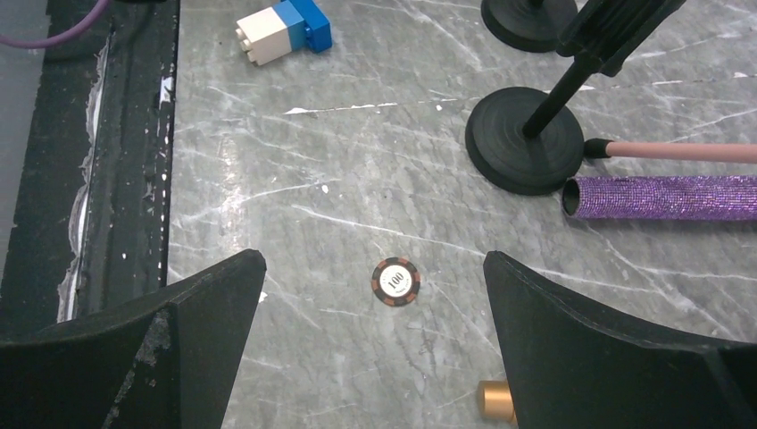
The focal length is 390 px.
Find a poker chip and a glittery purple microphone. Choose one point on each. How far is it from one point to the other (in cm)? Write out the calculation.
Poker chip: pixel (395, 279), depth ~ 32.2 cm
Glittery purple microphone: pixel (679, 197), depth ~ 33.2 cm
Difference across the image ~ 25.6 cm
Depth difference = 33.2 - 32.2 = 1.0 cm
Distance = sqrt(difference across the image**2 + depth difference**2) = sqrt(25.6**2 + 1.0**2) = 25.6 cm
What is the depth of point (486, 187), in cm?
36.2
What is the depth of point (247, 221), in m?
0.332
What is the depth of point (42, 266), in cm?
30.1
